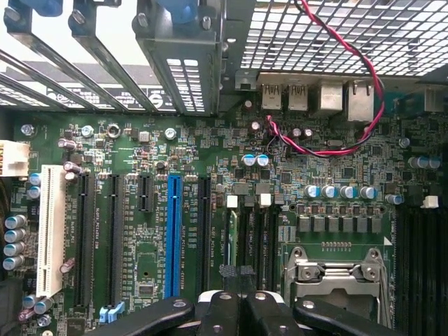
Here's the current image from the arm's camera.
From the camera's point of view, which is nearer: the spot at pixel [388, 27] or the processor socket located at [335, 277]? The spot at pixel [388, 27]
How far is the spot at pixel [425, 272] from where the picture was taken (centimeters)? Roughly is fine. About 20 centimeters
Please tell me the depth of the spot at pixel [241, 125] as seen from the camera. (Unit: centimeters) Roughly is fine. About 20 centimeters
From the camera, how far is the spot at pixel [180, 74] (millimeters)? About 117 millimeters
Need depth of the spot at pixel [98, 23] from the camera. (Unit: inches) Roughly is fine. About 4 inches
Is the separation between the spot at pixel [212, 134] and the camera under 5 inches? No
